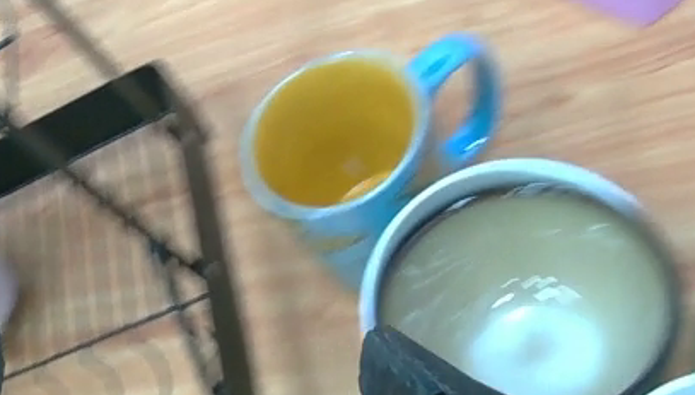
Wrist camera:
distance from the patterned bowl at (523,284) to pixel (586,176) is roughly 5.4 centimetres
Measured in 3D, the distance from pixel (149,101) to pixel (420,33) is 18.4 centimetres.
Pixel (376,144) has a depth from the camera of 37.8 centimetres.
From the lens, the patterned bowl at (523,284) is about 33.7 centimetres away.
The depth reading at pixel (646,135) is 41.9 centimetres.
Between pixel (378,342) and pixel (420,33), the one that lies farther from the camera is pixel (420,33).
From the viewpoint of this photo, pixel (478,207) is 33.0 centimetres away.
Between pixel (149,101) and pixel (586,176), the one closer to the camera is pixel (586,176).
